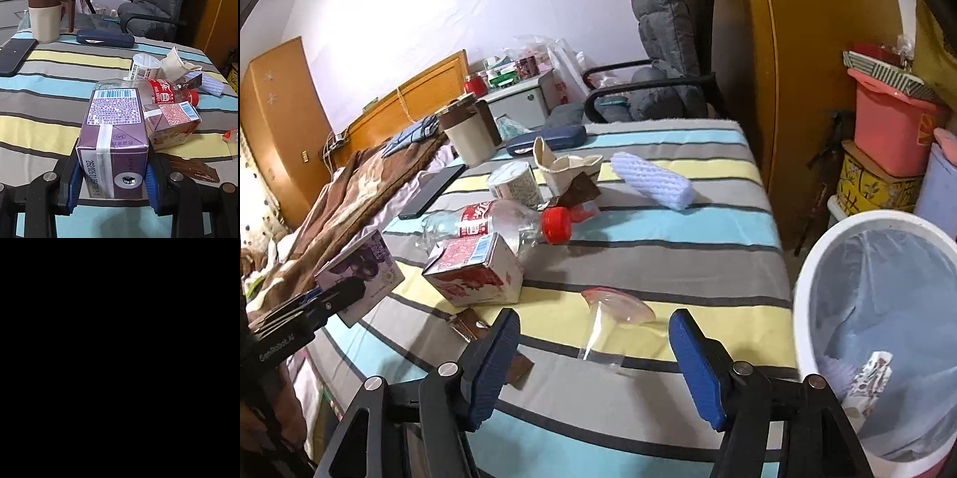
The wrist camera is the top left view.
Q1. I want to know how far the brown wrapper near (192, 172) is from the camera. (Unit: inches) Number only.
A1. 7.4

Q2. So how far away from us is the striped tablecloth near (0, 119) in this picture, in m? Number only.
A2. 0.212

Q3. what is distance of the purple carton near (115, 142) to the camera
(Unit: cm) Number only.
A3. 8.8

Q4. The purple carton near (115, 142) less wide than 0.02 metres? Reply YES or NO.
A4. NO

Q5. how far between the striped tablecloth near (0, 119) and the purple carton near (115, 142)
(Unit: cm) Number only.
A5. 20.2

